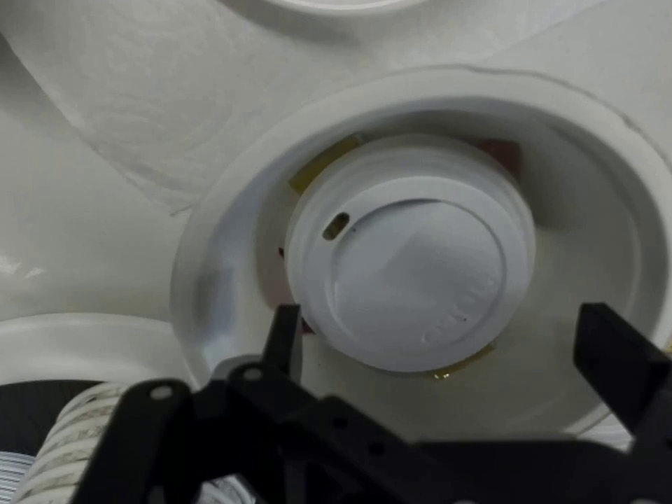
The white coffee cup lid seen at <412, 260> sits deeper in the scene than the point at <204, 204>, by 3.7 cm.
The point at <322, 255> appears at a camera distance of 17.1 cm.
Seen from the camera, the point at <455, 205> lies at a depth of 16.3 cm.
